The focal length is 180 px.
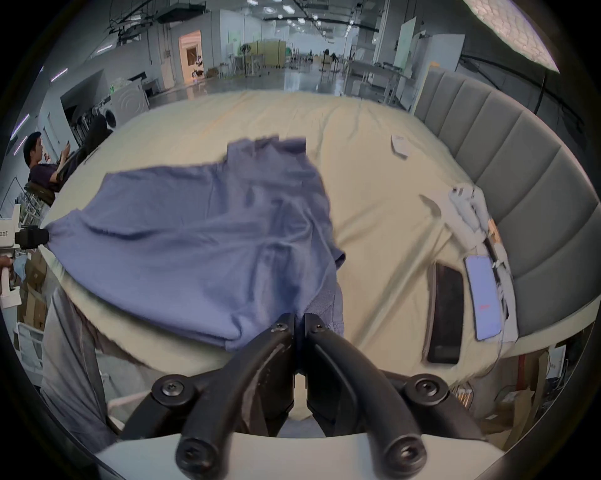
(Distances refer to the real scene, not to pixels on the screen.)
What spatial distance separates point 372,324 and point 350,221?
0.152 metres

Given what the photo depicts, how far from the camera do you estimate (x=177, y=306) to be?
0.506 ft

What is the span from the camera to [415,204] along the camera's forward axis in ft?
0.989

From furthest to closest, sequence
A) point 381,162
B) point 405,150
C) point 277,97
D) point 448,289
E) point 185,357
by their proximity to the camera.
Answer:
point 277,97 → point 405,150 → point 381,162 → point 448,289 → point 185,357

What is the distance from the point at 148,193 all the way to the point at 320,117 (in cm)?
53.2

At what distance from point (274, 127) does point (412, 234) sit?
0.432 meters

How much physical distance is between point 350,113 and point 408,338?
2.325ft

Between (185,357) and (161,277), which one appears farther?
(161,277)

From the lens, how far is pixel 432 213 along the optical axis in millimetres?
292

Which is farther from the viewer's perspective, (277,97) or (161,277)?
(277,97)

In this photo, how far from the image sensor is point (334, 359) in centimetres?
6.1

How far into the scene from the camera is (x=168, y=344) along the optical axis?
15.5cm

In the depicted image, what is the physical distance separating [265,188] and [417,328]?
0.987ft

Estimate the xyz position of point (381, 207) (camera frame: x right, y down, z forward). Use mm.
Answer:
(141, -58, 287)

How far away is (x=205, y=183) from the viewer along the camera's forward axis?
27.8 cm

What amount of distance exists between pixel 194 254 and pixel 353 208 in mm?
247

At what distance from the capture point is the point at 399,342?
17.3 cm

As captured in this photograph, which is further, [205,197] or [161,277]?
[205,197]

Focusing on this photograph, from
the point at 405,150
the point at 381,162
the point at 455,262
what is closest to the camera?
the point at 455,262

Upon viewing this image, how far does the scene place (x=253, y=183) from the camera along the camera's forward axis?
10.91 inches

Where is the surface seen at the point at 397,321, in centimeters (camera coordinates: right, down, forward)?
(12.0, 10.1, 18.7)

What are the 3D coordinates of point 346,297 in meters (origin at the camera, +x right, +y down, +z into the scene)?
(0.055, 0.069, 0.203)

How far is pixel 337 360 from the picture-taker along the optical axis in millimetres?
61
